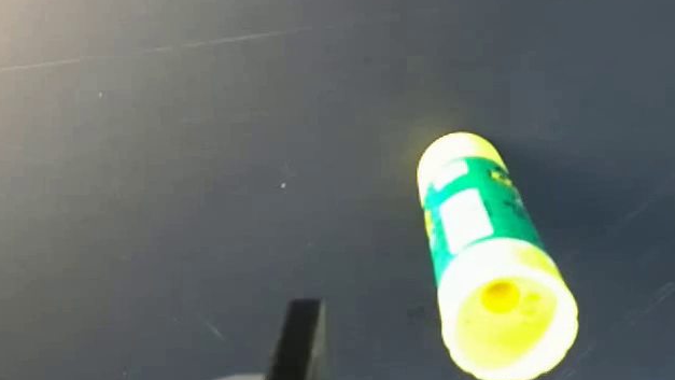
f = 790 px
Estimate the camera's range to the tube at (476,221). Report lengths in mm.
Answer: 200
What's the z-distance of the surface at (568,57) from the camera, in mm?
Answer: 270
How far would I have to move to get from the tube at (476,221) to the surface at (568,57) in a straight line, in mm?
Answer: 98
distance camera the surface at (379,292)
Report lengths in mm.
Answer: 303
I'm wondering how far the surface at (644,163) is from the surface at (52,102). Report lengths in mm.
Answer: 211
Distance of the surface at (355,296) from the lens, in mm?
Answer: 304
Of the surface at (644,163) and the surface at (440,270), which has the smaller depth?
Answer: surface at (440,270)
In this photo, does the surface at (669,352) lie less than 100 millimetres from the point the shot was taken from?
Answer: No.
